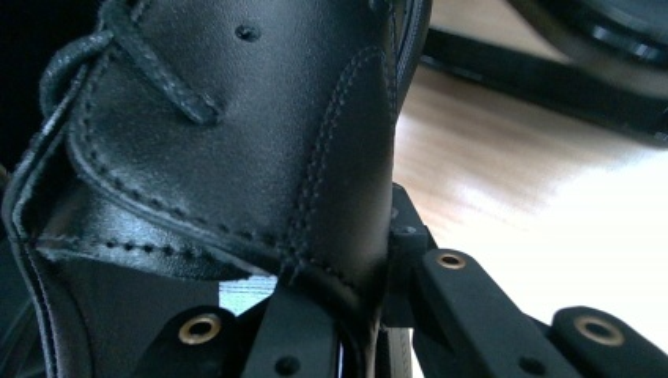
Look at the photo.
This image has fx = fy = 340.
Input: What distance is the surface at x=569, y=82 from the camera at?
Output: Its depth is about 220 millimeters.
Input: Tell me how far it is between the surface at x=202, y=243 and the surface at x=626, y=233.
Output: roughly 245 millimeters
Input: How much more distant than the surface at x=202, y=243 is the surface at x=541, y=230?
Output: 164 millimeters.
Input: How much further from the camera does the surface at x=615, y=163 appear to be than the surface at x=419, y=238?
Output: Just about 126 millimeters.
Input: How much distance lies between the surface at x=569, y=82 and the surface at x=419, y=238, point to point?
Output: They're about 205 millimeters apart.
